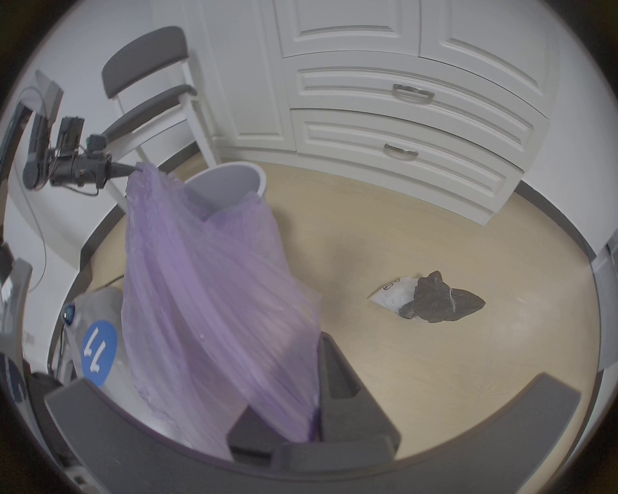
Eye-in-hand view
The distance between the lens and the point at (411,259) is 41 cm.
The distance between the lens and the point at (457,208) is 47 cm.
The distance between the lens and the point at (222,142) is 78 cm.
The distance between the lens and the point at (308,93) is 42 cm.
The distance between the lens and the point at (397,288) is 32 cm.
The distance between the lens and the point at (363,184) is 61 cm.
